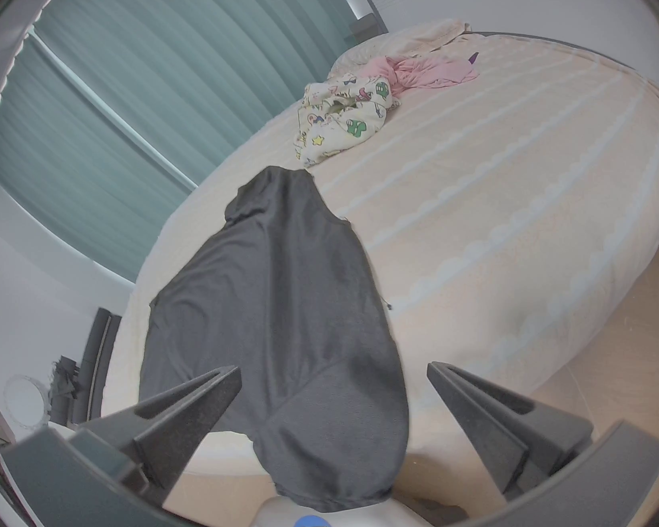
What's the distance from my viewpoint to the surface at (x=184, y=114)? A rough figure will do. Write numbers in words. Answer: One hundred eleven centimetres
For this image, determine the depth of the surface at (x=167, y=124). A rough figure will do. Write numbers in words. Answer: One hundred eleven centimetres
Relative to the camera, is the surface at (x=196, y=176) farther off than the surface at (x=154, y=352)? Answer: Yes
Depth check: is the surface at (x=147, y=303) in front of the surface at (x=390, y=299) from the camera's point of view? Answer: No
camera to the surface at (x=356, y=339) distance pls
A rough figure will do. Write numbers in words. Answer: Seventeen centimetres
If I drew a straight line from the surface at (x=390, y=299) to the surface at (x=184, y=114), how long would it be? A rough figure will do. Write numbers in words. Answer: One hundred eighty-two centimetres
